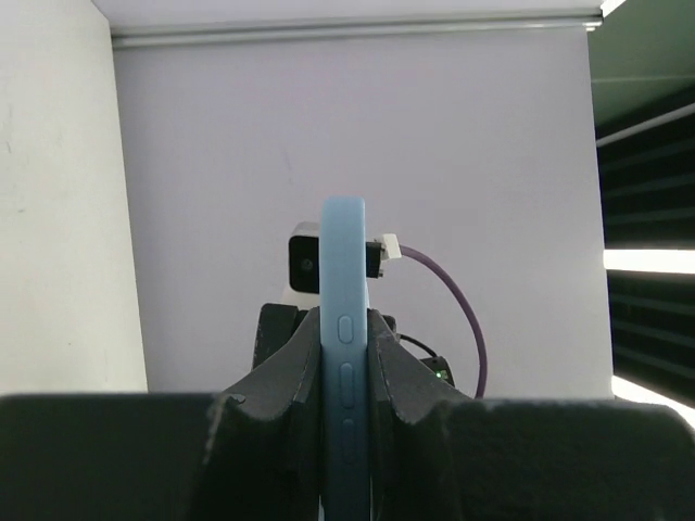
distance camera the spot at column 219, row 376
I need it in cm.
Approximately 82.0 cm
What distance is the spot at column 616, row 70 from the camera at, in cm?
Approximately 174.3 cm
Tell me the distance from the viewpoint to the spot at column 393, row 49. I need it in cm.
Approximately 81.9 cm
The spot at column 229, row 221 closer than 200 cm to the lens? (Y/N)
Y
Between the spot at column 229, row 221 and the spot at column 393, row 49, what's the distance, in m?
Approximately 0.459 m
